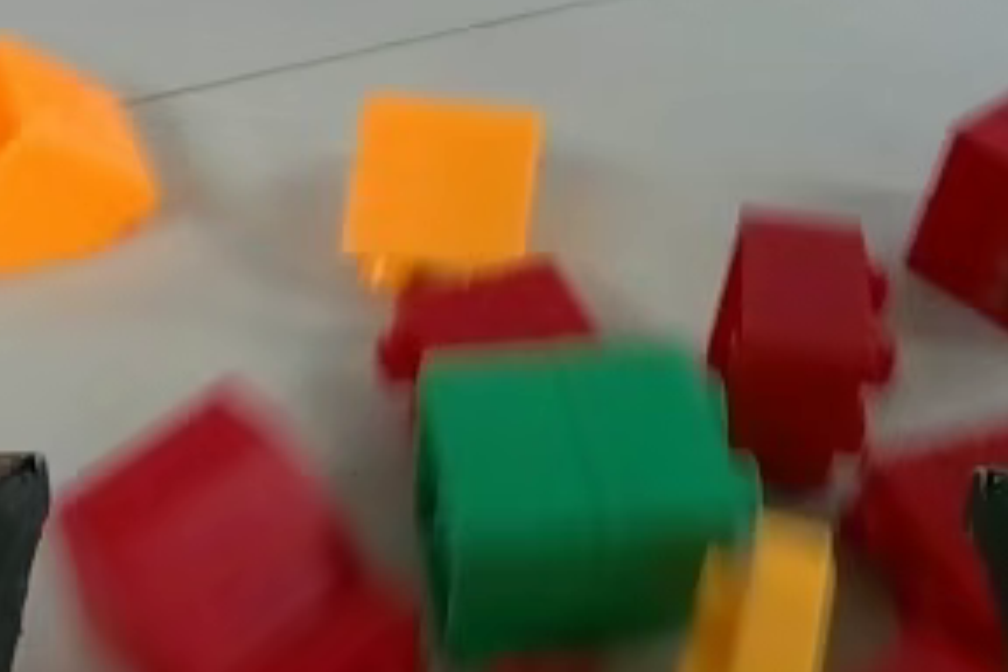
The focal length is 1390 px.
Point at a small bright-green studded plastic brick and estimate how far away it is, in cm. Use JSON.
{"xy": [589, 481], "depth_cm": 18.3}
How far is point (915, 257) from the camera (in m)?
0.248
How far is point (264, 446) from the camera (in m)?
0.194
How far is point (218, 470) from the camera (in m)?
0.191
